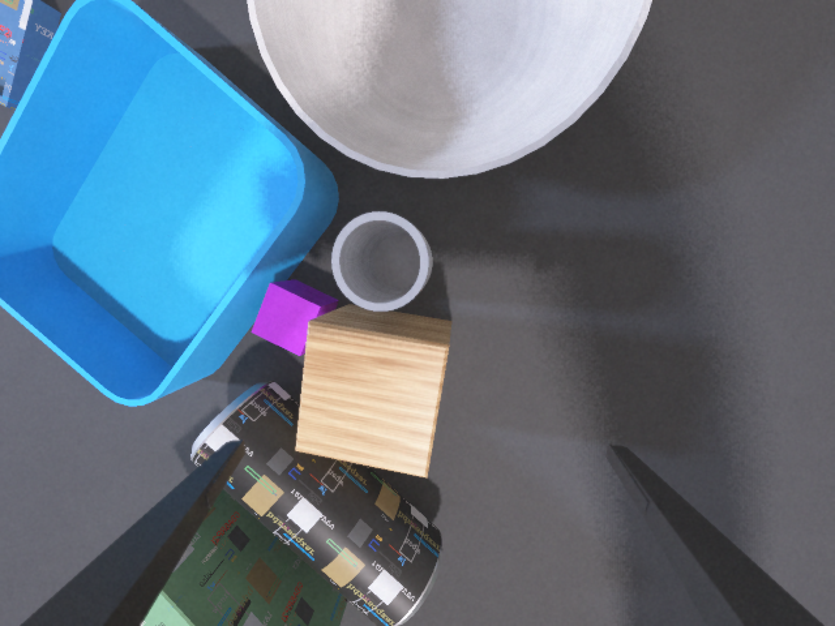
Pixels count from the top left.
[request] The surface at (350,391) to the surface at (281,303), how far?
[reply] 2.5 inches
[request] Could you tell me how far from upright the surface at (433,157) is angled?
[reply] 39°
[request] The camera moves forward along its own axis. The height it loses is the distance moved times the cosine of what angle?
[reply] 11°
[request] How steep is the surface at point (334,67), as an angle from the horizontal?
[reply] 38°
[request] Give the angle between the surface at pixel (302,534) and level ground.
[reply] 1°
